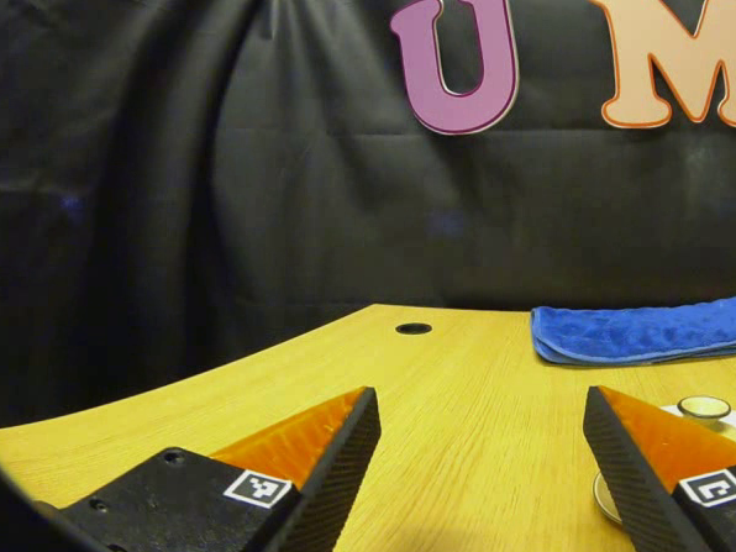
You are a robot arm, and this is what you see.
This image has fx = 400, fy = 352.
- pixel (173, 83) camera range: 0.593 metres
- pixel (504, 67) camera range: 0.489 metres
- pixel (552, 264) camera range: 0.604 metres
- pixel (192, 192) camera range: 0.664 metres
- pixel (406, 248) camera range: 0.720 metres
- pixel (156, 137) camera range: 0.607 metres
